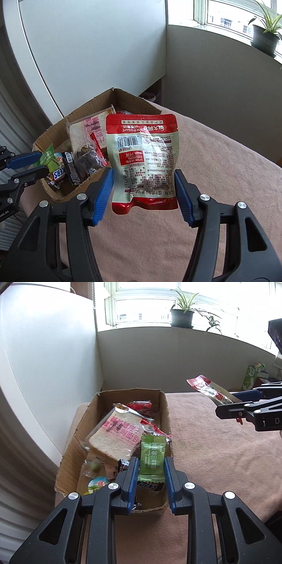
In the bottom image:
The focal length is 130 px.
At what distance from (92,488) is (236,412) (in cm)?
22.5

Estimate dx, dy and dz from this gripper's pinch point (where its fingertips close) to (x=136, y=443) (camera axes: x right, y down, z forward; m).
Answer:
(-0.018, -0.004, 0.092)

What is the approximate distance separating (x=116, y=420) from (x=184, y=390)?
0.766 metres

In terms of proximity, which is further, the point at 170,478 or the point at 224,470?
the point at 224,470

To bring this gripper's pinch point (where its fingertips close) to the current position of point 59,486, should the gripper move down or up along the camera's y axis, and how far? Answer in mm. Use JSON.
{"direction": "down", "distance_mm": 56}

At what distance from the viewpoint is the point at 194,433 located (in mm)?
287

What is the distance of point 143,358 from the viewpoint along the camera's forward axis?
720 millimetres

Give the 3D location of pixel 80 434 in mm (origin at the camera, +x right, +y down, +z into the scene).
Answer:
(-117, 21, 241)

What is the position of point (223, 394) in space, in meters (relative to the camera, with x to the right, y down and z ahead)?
(0.122, -0.043, 0.168)

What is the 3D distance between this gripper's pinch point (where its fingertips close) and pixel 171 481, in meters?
0.047

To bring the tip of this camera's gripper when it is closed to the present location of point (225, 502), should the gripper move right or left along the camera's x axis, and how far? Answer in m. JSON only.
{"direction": "right", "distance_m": 0.037}

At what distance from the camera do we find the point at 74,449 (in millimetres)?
215

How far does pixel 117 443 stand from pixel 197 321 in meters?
1.650

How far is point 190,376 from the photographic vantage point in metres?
0.818

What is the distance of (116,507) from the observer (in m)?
0.065

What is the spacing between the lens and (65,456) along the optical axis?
18.7cm

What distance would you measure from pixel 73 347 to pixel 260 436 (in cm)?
63.2

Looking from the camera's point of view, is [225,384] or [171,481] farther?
[225,384]

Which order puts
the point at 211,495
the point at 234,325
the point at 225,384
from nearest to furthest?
the point at 211,495
the point at 225,384
the point at 234,325

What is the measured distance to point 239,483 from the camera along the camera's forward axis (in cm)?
18.3

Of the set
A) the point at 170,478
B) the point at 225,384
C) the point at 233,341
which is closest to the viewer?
the point at 170,478

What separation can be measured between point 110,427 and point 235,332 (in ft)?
6.616

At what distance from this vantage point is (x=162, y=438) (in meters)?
0.130

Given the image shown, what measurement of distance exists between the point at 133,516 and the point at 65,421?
0.276m

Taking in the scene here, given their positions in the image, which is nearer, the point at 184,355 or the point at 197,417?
the point at 197,417

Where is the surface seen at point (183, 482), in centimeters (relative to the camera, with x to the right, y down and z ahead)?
(2.8, 4.0, 7.9)

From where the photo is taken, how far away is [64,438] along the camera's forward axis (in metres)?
0.294
